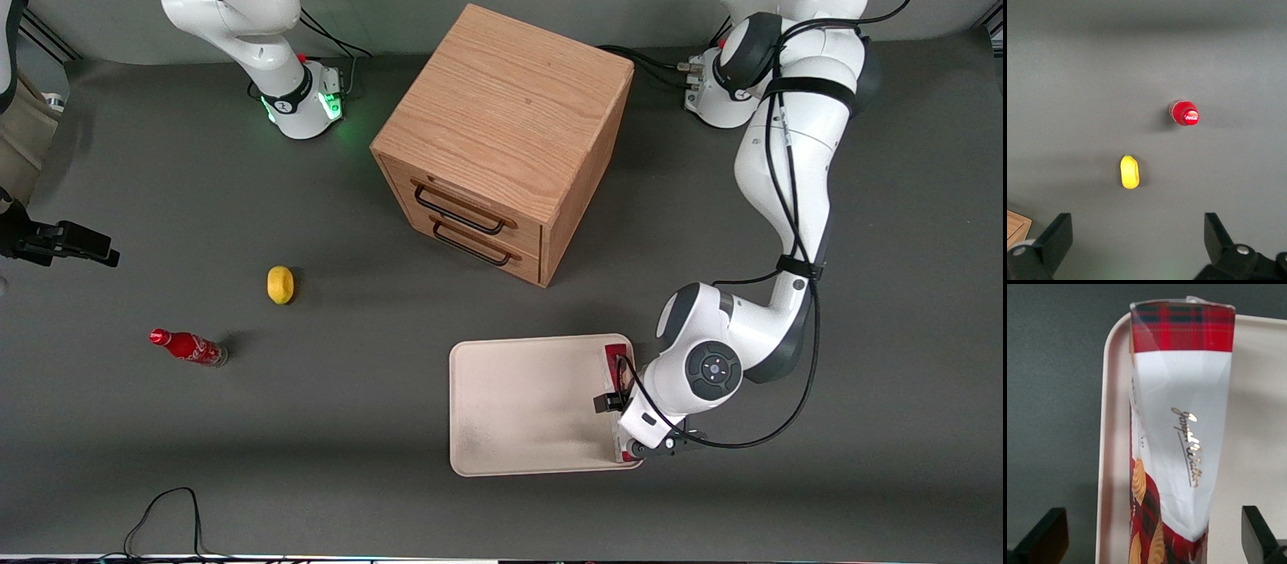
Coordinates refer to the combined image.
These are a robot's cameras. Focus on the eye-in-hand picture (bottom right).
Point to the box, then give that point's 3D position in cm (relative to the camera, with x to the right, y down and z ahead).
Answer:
(1176, 455), at (1.1, 1.2, 11.3)

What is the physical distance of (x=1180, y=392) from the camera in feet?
0.363

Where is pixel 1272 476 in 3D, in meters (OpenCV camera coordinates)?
(0.104, 0.043, 0.240)

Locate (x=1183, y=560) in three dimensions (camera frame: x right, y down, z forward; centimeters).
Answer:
(1.4, 5.3, 11.6)

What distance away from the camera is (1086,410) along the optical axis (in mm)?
230

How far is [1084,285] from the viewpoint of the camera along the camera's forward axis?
0.695 ft

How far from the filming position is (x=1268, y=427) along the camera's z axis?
9.14 inches

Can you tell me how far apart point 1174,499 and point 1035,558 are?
5.9 centimetres

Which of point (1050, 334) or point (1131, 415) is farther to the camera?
point (1050, 334)

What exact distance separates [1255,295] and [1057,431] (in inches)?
7.13

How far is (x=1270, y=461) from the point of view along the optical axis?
0.238m

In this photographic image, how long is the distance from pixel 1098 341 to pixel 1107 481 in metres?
0.106

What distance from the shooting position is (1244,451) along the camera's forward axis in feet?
0.773

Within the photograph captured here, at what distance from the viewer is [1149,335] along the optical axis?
112 mm

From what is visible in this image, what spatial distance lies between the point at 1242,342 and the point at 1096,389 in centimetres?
11.5

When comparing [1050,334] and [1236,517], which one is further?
[1236,517]

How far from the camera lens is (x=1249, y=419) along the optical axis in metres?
0.231

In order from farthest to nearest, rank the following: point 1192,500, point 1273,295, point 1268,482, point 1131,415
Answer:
point 1268,482
point 1273,295
point 1131,415
point 1192,500
